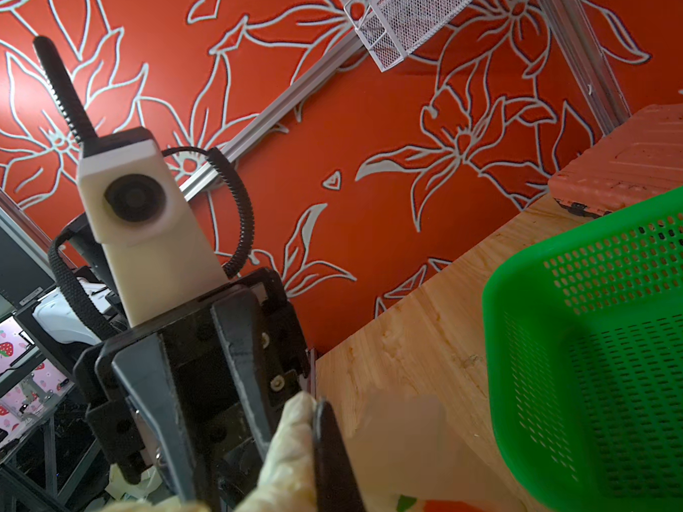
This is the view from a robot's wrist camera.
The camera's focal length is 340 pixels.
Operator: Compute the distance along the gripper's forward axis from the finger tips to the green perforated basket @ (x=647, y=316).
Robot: Approx. 21.5 centimetres
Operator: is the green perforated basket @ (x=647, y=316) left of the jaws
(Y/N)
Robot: N
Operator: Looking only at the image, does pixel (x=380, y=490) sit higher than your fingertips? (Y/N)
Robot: N
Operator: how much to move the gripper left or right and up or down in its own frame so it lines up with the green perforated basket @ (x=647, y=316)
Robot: Right 34.3 centimetres, down 14.2 centimetres
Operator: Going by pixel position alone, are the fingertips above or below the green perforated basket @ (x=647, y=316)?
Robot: Below
